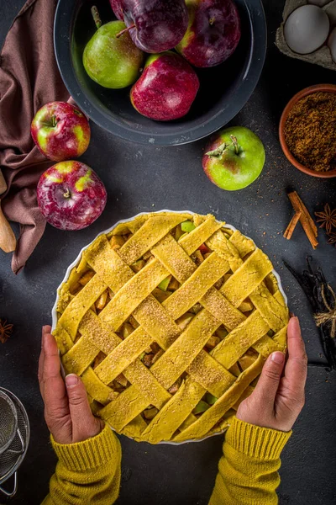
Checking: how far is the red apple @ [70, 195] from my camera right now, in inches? The camera is 32.6 in from the red apple @ [70, 195].
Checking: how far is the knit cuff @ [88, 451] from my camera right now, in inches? The camera is 32.2 in from the knit cuff @ [88, 451].
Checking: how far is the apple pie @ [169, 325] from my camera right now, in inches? The camera is 32.0 in from the apple pie @ [169, 325].
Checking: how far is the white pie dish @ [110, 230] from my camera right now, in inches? The camera is 33.4 in from the white pie dish @ [110, 230].
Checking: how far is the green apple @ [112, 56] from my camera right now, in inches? The camera is 28.3 in from the green apple @ [112, 56].
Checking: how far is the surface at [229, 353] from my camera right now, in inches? The camera is 32.2 in from the surface at [229, 353].
